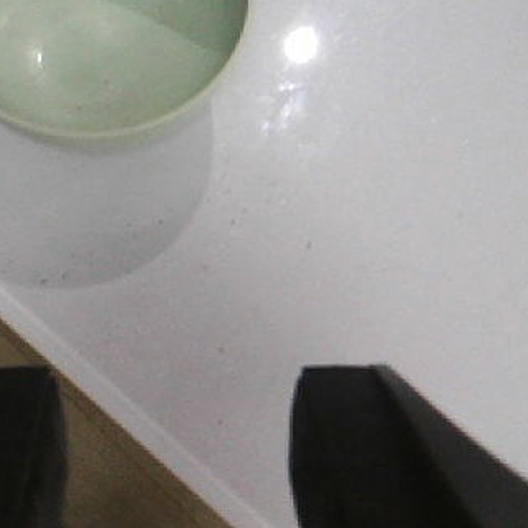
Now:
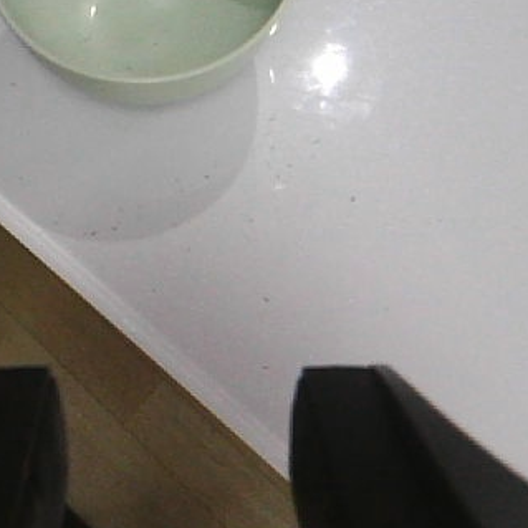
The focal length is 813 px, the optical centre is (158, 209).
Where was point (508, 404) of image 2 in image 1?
hidden
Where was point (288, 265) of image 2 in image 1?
[242, 314]
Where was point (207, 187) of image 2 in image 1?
[160, 233]
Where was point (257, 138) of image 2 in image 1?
[211, 180]
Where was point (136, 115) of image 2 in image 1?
[88, 156]
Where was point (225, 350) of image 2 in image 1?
[178, 403]
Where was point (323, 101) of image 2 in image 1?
[278, 141]
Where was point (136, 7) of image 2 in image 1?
[87, 43]
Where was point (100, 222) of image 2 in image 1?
[50, 270]
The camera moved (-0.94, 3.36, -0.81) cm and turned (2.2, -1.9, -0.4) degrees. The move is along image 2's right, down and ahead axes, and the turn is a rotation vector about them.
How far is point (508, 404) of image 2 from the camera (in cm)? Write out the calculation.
Same point in image 1: hidden, so can't triangulate
Depth ≈ 32.8 cm
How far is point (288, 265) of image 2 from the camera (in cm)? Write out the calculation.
Same point in image 1: (242, 314)
Lens distortion: small
Without the rotation = (242, 314) rotated by (-2.2, 1.9, 0.4) degrees = (269, 347)
Shift in y = 347 - 265 = 82 px
Pixels from centre = 347 - 209 = 138 px
Depth = (focal length * move down - pixels from centre * move ahead) / shift = (813 * 3.36 - 138 * (-0.81)) / 82 = (2731.68 - (-111.78)) / 82 = 2843.46 / 82 = 34.7 cm
